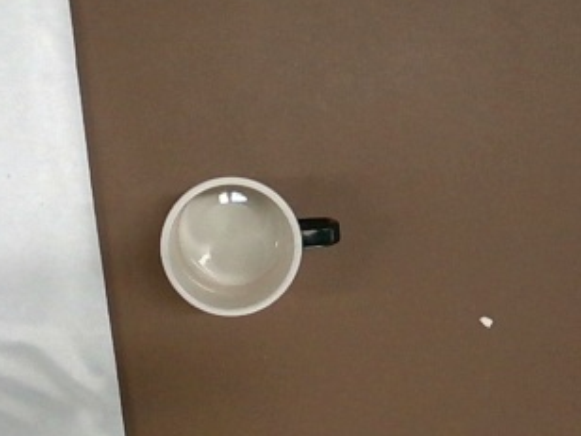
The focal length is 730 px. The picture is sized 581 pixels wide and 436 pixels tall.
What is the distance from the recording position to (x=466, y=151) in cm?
58.3

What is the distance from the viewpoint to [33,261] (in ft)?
1.847

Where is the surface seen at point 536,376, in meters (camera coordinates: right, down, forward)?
(0.201, 0.131, 0.602)

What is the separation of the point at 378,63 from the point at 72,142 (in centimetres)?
24.3

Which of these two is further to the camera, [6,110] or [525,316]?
[525,316]

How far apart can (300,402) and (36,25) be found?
1.180 ft

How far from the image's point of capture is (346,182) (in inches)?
22.77

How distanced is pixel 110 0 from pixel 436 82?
257 mm

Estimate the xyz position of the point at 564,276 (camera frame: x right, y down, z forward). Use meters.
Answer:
(0.221, 0.048, 0.597)

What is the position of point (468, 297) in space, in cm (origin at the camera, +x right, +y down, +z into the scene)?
(14.3, 6.4, 59.3)

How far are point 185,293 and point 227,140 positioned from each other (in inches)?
5.26

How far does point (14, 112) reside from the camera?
55.3 cm

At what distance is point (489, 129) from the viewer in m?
0.583

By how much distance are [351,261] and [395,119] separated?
115mm

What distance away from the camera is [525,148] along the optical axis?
58.6 cm

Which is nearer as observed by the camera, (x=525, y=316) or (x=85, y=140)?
(x=85, y=140)

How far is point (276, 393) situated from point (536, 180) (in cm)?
26.8

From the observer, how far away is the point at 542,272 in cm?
59.5

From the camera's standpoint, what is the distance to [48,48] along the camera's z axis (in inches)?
21.68

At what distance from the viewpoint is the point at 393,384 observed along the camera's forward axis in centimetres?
59.4
